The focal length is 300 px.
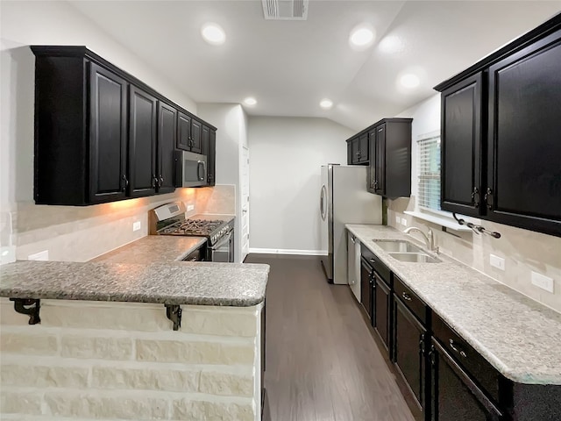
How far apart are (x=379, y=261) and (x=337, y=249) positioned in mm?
1720

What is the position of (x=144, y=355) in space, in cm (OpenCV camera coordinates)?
(-48, 51, 106)

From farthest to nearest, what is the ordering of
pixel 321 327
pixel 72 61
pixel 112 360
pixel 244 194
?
pixel 244 194 > pixel 321 327 > pixel 72 61 > pixel 112 360

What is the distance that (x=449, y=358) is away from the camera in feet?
5.13

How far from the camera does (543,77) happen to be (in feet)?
4.09

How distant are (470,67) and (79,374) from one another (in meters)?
2.34

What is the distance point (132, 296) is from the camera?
1.03 m

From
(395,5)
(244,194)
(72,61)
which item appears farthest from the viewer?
(244,194)

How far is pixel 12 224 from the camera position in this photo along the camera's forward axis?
165 centimetres

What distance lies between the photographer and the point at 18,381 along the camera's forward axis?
3.56ft

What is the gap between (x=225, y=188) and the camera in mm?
5156

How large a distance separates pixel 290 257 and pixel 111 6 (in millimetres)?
4860

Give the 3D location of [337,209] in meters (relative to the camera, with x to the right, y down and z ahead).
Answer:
(0.87, -0.02, 4.61)

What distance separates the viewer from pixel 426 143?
3.47 meters

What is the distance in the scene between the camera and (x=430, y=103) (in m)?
3.25

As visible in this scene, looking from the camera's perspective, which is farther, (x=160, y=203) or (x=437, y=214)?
(x=160, y=203)

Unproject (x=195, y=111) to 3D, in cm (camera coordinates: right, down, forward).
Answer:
(-142, -164, 504)

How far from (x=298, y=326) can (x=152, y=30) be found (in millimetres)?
3212

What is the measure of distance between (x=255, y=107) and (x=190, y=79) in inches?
65.6

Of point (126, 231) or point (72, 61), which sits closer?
point (72, 61)

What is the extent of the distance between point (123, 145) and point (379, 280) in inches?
97.7

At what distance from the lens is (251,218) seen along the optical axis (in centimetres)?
637

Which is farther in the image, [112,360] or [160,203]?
[160,203]
